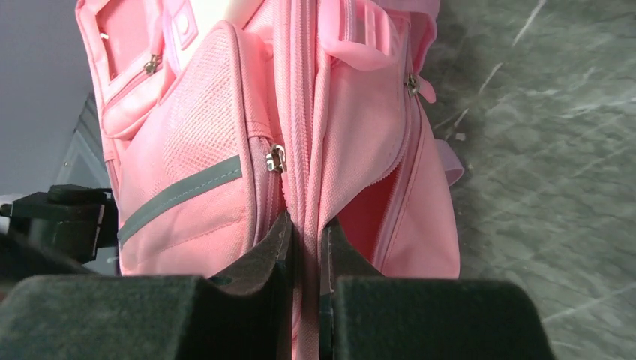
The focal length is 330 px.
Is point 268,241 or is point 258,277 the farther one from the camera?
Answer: Point 268,241.
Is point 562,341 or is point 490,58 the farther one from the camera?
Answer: Point 490,58.
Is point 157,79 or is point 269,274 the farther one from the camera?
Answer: Point 157,79.
